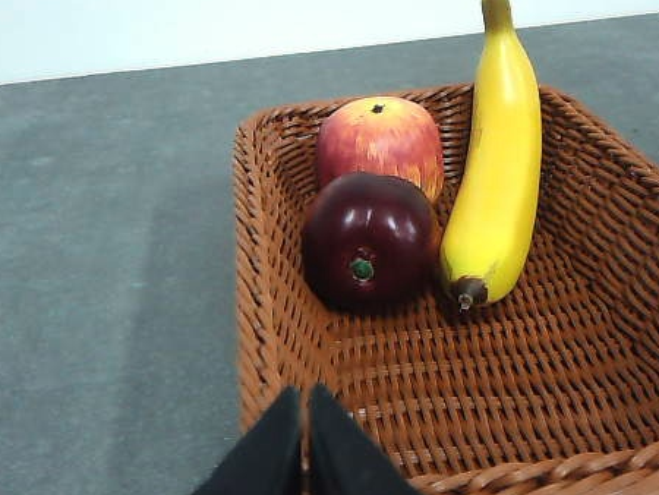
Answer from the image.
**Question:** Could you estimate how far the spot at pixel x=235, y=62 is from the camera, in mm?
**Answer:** 696 millimeters

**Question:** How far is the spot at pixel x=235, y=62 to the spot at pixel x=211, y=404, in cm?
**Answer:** 48.9 centimeters

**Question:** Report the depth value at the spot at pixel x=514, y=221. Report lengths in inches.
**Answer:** 12.2 inches

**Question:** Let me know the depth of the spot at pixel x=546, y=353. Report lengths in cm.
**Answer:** 29.3 centimeters

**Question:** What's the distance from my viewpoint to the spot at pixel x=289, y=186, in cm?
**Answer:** 38.8 centimeters

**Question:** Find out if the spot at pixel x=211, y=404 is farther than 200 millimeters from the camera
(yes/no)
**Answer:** yes

